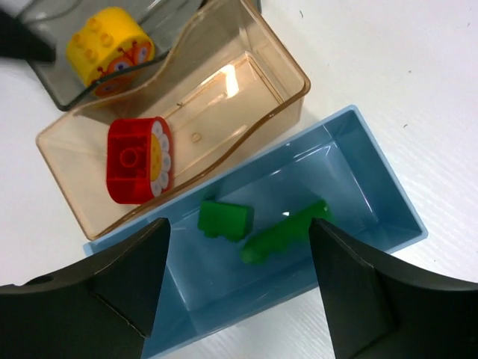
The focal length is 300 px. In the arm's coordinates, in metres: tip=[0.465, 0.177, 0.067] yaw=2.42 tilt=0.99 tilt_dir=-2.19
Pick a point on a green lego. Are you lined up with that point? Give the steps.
Green lego: at (289, 231)
Spot straight below the gripper: (252, 224)
Error right in the picture ≈ 0.024 m
Error up in the picture ≈ -0.005 m
Picture right, in the arm's axes = (cos(yaw), sin(yaw)) = (cos(2.42), sin(2.42)) = (-0.751, 0.661)
Picture up, in the arm's axes = (-sin(yaw), cos(yaw)) = (-0.661, -0.751)
Move = error right × picture right + error up × picture up = 0.024 × (-0.751, 0.661) + (-0.005) × (-0.661, -0.751) = (-0.015, 0.020) m
Goal = tip + move = (0.465, 0.177) + (-0.015, 0.020) = (0.450, 0.197) m
Distance to move = √((-0.015)² + 0.020²) = 0.025 m
Lined up (within 0.02 m)? 0.025 ≥ 0.02, so no
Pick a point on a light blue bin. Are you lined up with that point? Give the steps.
Light blue bin: at (334, 162)
Spot straight below the gripper: (252, 224)
Error right in the picture ≈ 0.058 m
Error up in the picture ≈ 0.043 m
Picture right, in the arm's axes = (cos(yaw), sin(yaw)) = (cos(2.42), sin(2.42)) = (-0.751, 0.661)
Picture up, in the arm's axes = (-sin(yaw), cos(yaw)) = (-0.661, -0.751)
Move = error right × picture right + error up × picture up = 0.058 × (-0.751, 0.661) + 0.043 × (-0.661, -0.751) = (-0.072, 0.006) m
Goal = tip + move = (0.465, 0.177) + (-0.072, 0.006) = (0.393, 0.183) m
Distance to move = √((-0.072)² + 0.006²) = 0.072 m
Lined up (within 0.02 m)? 0.072 ≥ 0.02, so no
